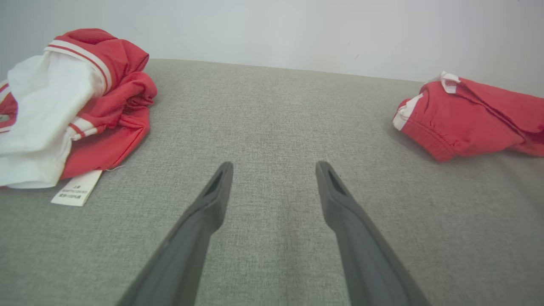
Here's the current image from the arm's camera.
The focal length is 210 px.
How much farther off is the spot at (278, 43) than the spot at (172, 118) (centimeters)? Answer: 31.5 cm
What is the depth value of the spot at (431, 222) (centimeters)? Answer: 17.0 cm
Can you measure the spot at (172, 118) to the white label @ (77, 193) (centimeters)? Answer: 11.4 cm
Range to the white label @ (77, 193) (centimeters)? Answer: 15.5 cm
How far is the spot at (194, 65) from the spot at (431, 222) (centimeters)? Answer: 41.2 cm
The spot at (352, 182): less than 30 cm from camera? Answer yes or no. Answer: Yes
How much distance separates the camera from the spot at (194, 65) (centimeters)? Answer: 36.9 cm
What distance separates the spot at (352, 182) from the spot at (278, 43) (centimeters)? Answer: 49.5 cm
